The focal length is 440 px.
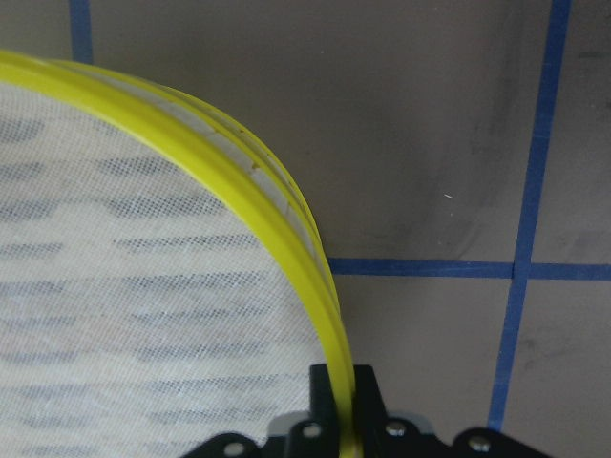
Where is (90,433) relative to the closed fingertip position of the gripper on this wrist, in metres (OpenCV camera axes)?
(-0.096, 0.020, 0.009)

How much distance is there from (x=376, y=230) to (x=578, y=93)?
0.422 feet

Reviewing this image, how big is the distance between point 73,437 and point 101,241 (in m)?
0.082

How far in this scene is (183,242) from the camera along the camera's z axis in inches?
5.84

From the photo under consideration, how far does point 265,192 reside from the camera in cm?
11.9

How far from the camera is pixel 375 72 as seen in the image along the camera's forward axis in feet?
0.748

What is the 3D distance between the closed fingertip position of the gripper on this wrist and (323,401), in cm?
3.1

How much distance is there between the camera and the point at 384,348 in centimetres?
26.7

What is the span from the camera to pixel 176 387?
0.165 m

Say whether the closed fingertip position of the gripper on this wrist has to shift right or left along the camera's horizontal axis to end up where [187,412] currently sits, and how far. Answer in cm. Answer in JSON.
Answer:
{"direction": "left", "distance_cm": 5.8}

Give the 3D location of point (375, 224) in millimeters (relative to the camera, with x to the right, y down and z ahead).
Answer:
(36, -1, 248)

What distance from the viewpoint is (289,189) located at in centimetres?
21.7

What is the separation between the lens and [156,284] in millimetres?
153

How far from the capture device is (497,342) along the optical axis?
0.268m

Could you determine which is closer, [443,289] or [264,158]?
[264,158]

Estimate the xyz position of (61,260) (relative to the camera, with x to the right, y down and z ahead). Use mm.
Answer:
(-86, 12, 151)

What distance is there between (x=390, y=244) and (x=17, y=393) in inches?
7.29

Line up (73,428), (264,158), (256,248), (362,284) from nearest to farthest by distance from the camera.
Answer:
(256,248)
(73,428)
(264,158)
(362,284)

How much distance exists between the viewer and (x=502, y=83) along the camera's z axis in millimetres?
231

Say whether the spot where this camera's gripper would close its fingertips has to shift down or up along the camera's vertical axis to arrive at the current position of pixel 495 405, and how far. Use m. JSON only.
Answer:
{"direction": "down", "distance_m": 0.054}

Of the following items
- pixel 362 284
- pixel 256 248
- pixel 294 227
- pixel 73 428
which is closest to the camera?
pixel 294 227

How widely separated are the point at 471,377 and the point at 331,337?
18.6cm

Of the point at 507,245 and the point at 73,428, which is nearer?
the point at 73,428

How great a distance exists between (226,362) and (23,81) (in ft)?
0.356

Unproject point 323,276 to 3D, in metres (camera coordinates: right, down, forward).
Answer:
(0.004, 0.015, 0.129)

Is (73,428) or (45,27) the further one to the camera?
(45,27)
